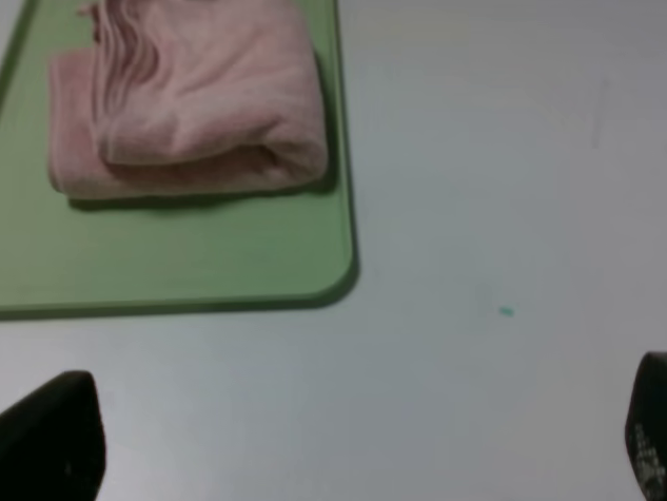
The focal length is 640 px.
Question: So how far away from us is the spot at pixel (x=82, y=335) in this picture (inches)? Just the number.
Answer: 14.8

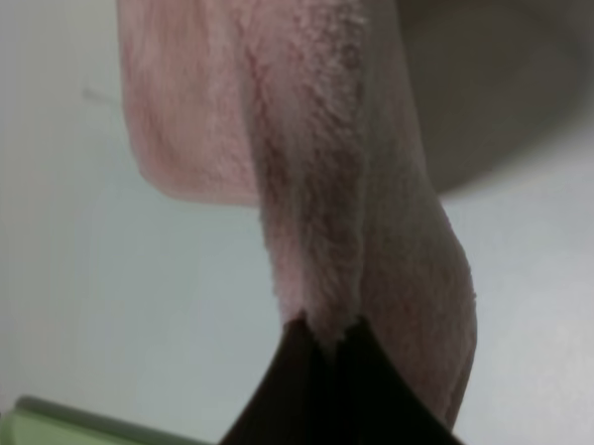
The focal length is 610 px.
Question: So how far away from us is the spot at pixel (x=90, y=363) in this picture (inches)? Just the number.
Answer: 17.9

